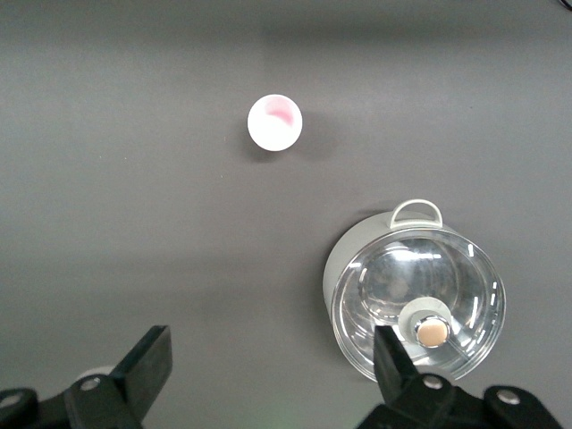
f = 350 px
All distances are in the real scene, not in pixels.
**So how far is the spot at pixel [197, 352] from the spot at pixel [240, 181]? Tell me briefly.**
roughly 12.9 inches

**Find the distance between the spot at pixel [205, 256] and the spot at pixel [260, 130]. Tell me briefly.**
9.4 inches

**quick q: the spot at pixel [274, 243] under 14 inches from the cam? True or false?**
False.

